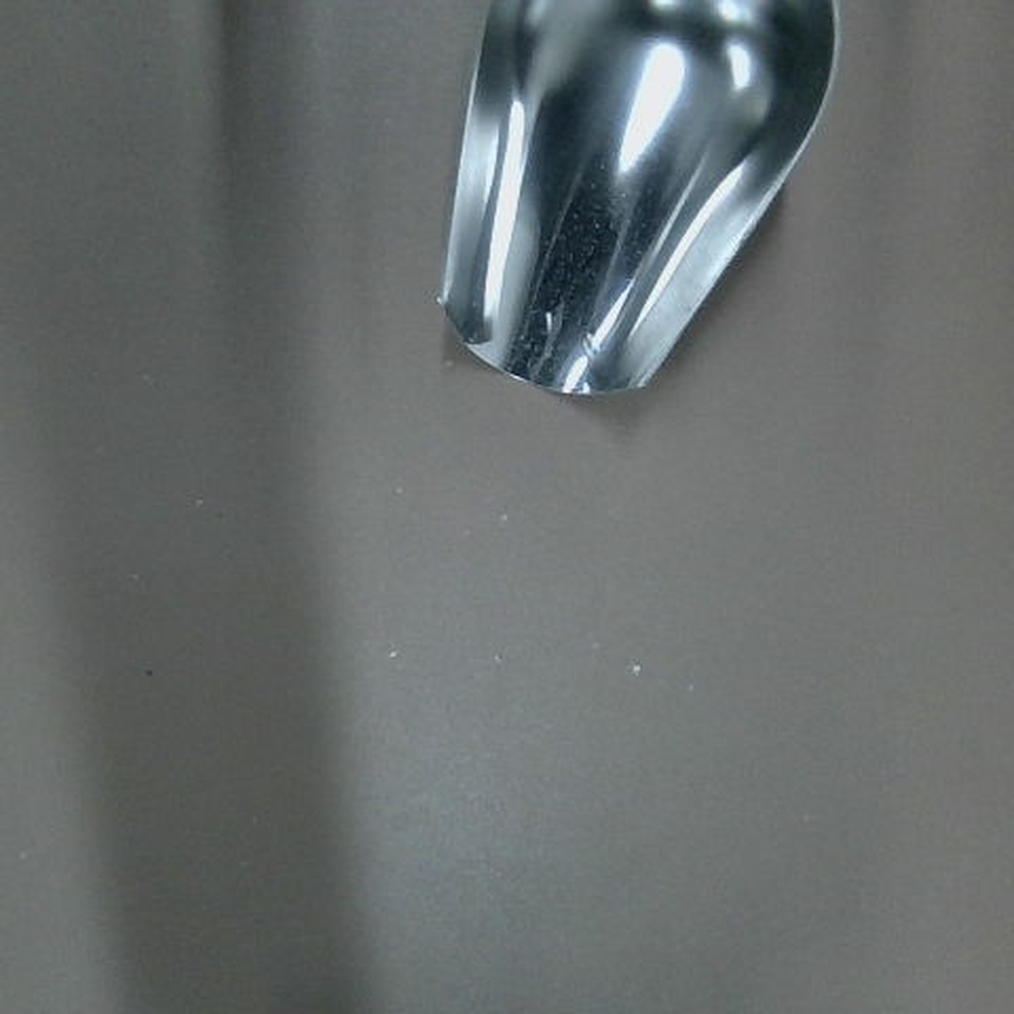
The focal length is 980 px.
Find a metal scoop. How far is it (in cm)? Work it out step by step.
Position in the image: (634, 132)
Edges: (460, 161), (765, 206)
Apparent size = √((765 - 460)² + (206 - 161)²) = 308 px
Physical size ≈ 9.2 cm
Distance = focal length · physical size / apparent size = 980 · 9.2 / 308 = 29.3 cm
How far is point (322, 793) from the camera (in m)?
0.34
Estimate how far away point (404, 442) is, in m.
0.32
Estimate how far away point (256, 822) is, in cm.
34.0
